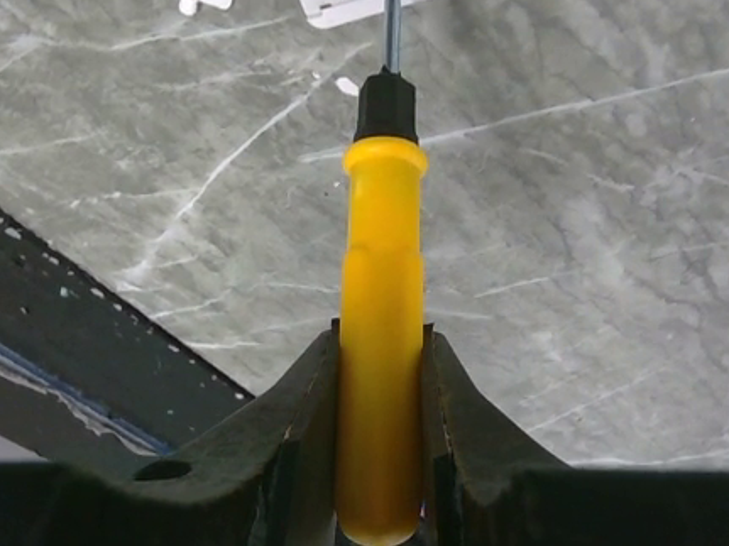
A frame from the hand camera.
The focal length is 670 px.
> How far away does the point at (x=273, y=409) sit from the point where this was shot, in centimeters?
9.9cm or so.
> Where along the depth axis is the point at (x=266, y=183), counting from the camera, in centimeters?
Its depth is about 24.0cm.
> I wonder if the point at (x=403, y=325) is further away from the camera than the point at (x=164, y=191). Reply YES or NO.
NO
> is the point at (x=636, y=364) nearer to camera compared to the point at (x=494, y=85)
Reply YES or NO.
NO
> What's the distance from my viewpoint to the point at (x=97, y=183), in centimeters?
Depth: 24.2cm.
